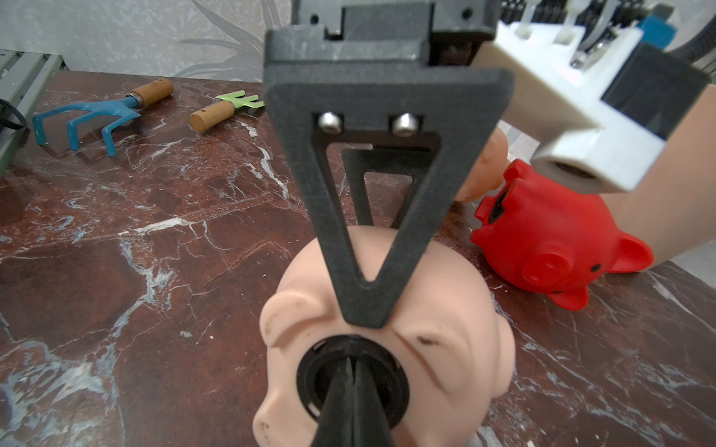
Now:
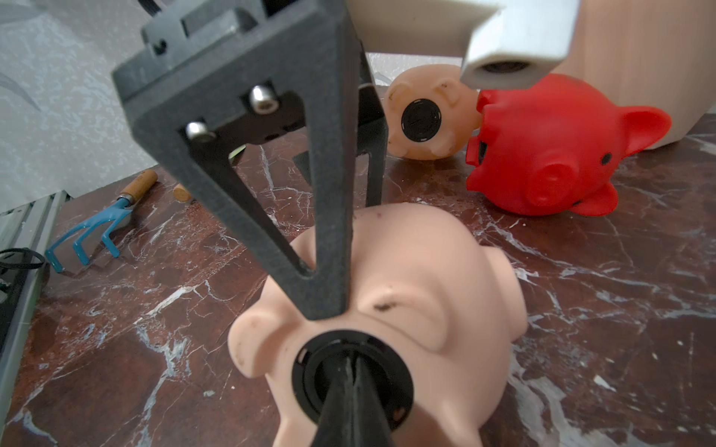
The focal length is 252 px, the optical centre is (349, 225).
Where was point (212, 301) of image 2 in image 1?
[206, 245]
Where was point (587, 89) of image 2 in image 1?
[601, 204]
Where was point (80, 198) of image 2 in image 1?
[78, 73]
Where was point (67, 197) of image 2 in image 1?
[62, 65]
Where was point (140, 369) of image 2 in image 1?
[117, 284]
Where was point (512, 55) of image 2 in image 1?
[592, 169]
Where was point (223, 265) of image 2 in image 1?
[225, 213]
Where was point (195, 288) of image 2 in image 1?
[191, 224]
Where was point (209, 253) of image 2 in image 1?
[213, 195]
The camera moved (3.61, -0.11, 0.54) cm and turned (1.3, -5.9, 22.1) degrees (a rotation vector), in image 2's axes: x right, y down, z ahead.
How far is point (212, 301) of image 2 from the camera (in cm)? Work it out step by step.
Same point in image 1: (206, 245)
Lens distortion: small
Corrected for the turn = (206, 245) rotated by (-1.3, 5.9, -22.1) degrees = (255, 295)
Disparity in x = 255 − 212 = 43 px
Pixels from centre = 255 − 349 = -94 px
Depth = (focal length × move right − pixels from centre × move ahead) / disparity = (252 × 3.61 − (-94) × 0.54) / 43 = (909.72 − (-50.76)) / 43 = 960.48 / 43 = 22.3 cm
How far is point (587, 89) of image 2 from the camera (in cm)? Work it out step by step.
Same point in image 1: (601, 204)
Lens distortion: small, but non-square pixels can throw off triangulation
Depth by eye ≈ 18.7 cm
